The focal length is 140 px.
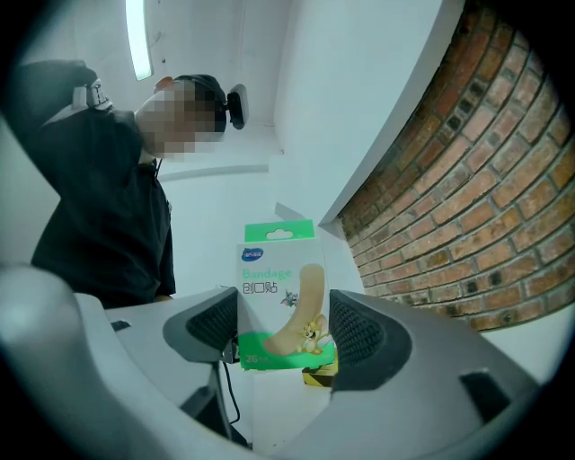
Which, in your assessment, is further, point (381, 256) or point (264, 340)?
point (381, 256)

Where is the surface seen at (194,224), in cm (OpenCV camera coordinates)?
(-66.6, -1.9, 86.9)

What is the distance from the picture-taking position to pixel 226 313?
75mm

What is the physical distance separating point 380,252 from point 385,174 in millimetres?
340

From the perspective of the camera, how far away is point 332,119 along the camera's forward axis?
1.683 feet

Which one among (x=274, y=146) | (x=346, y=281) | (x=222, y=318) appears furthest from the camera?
(x=274, y=146)

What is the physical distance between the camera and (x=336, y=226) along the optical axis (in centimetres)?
82.9

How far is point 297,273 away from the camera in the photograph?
97 millimetres

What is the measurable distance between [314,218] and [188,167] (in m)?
1.25

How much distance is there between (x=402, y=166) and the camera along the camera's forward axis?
388 millimetres

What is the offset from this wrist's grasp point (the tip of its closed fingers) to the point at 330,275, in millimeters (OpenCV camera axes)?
(242, 210, 584)

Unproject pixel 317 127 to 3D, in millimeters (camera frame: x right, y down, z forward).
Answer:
(173, -559, 649)

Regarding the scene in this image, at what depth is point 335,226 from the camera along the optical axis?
829mm

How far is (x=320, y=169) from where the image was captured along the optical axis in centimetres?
70.8

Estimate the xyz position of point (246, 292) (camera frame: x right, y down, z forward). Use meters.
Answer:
(-0.030, 0.049, 0.092)

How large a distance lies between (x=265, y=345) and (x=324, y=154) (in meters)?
0.76

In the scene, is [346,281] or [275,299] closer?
[275,299]

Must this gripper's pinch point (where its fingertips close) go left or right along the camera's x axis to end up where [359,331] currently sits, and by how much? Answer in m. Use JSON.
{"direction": "right", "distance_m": 0.045}

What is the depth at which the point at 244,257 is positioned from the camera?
100 mm

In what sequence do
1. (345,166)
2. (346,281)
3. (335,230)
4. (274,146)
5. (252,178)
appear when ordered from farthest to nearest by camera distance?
(274,146) → (252,178) → (335,230) → (346,281) → (345,166)

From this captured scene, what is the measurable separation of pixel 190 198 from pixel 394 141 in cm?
134.8

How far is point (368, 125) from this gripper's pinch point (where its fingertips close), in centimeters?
53.5

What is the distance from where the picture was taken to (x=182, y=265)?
0.72 metres

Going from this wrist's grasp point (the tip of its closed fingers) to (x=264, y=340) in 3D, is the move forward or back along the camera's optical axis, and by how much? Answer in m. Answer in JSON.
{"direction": "back", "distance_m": 0.026}

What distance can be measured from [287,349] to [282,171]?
1126 mm

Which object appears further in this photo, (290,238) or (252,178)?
(252,178)

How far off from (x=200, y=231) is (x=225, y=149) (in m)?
0.95
